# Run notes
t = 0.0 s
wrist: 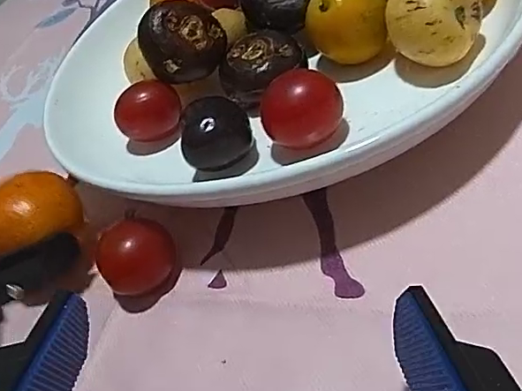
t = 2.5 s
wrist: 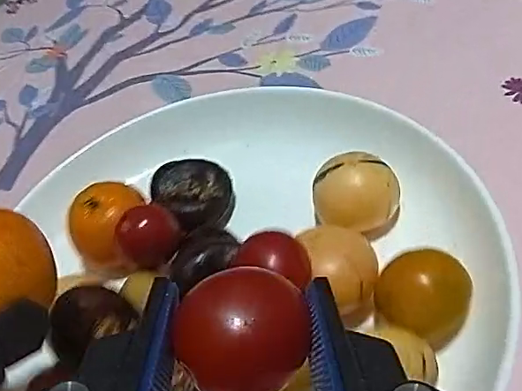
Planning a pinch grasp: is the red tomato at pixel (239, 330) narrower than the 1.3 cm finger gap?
No
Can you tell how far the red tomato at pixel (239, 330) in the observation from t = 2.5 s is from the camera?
10.4 cm
